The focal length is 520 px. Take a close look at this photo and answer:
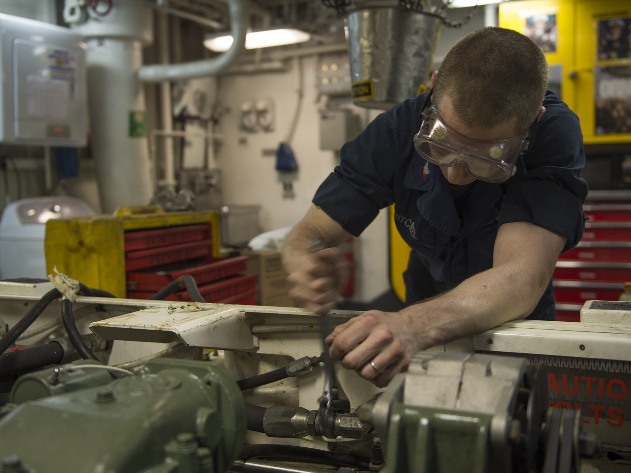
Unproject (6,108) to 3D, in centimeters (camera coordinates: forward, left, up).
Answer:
(291, 173, 72)

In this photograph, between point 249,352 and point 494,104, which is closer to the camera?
point 494,104

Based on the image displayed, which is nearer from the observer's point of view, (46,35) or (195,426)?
(195,426)

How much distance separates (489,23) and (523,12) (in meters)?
0.23

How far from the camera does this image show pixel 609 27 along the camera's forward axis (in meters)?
3.50

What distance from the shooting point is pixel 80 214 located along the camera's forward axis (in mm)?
3309

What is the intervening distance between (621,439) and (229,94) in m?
5.10

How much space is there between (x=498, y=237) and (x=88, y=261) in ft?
4.87

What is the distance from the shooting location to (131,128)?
362cm

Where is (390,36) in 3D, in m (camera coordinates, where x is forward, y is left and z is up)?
(2.16, -0.31, 0.83)

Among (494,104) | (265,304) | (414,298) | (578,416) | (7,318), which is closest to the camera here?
(578,416)

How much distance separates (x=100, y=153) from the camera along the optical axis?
360 cm

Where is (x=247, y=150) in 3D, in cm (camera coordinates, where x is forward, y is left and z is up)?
(542, 71, 89)

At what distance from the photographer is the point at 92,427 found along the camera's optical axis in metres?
0.54

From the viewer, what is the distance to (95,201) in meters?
4.03

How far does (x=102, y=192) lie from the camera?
3.66 m

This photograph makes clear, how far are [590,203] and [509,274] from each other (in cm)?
287

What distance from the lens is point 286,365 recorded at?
1125 mm

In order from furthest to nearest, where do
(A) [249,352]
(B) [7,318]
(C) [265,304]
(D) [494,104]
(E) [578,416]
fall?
(C) [265,304]
(B) [7,318]
(A) [249,352]
(D) [494,104]
(E) [578,416]

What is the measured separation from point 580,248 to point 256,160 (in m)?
3.19

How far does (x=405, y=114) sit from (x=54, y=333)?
1.04m

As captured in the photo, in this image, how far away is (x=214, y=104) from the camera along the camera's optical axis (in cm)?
531
